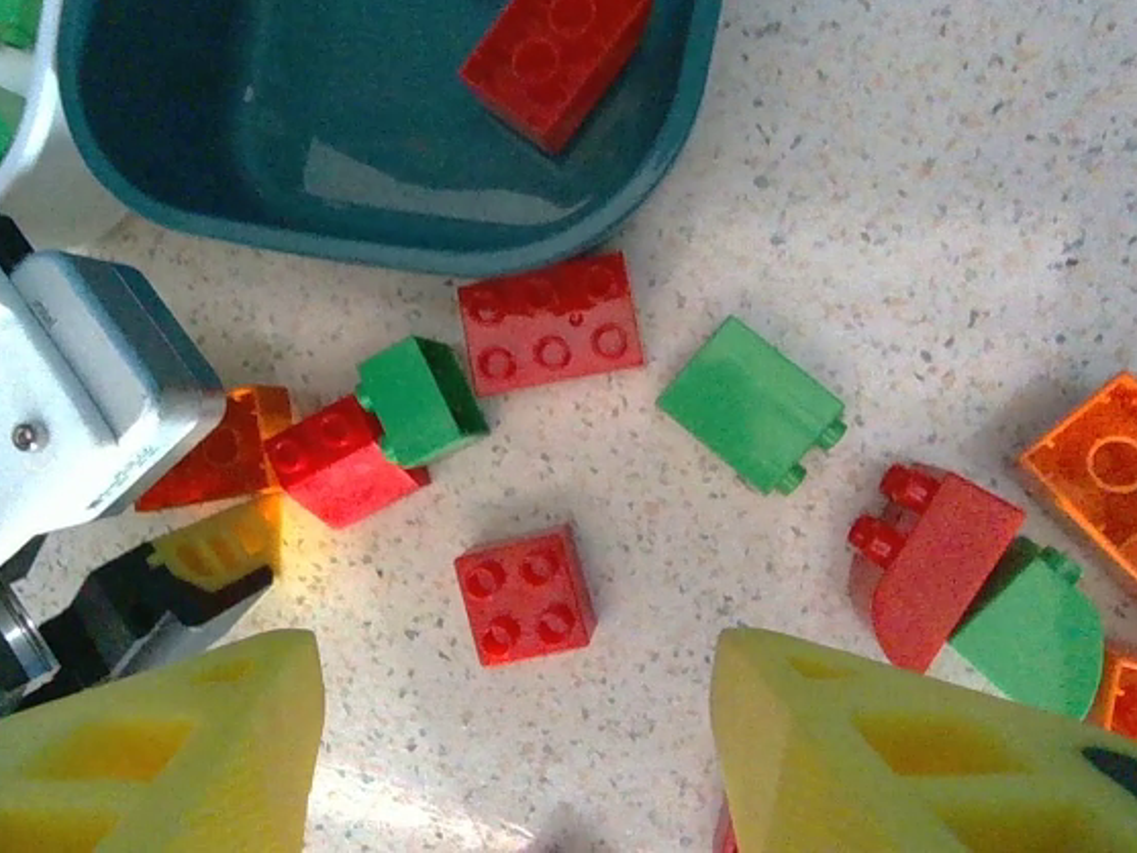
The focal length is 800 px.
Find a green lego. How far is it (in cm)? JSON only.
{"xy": [742, 398], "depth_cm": 21.2}
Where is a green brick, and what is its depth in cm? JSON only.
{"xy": [415, 388], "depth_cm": 21.5}
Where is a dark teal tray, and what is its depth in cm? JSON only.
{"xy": [266, 27], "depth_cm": 26.0}
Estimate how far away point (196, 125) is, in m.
0.245
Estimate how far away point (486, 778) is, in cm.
23.9
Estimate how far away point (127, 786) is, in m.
0.059
